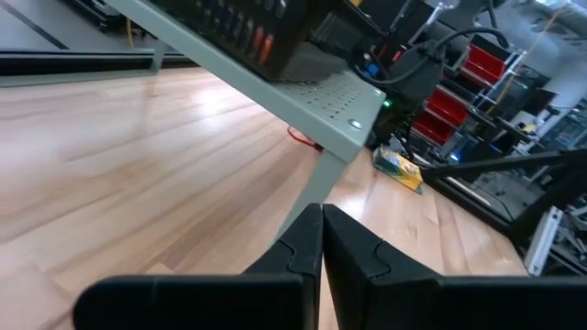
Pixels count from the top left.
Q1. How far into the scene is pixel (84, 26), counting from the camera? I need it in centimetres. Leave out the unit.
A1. 229.6

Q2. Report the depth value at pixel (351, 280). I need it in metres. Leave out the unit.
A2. 0.067

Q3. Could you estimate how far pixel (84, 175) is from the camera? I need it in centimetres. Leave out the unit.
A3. 24.5

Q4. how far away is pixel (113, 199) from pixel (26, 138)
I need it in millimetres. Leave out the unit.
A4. 92

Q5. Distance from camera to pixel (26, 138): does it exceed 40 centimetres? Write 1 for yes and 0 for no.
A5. 0

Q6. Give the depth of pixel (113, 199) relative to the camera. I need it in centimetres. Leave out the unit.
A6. 24.0

